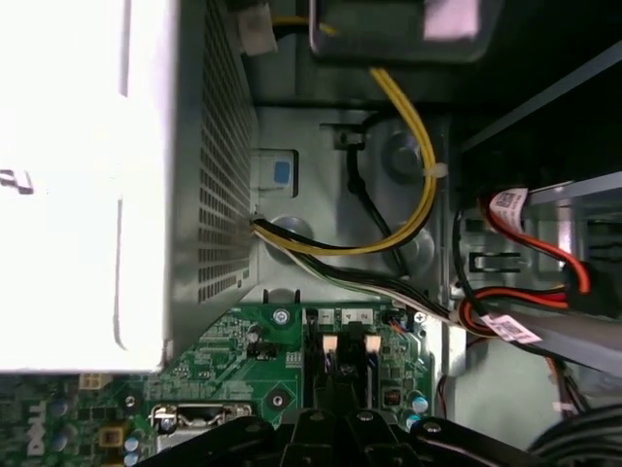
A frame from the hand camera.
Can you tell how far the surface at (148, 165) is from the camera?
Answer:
5.9 centimeters.
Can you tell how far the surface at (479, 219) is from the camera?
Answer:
20.7 centimeters.
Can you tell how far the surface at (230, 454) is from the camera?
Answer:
8.8 centimeters.
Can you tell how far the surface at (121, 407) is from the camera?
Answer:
19.5 centimeters.
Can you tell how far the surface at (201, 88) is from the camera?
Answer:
7.8 centimeters.
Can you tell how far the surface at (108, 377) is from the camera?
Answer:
19.1 centimeters.
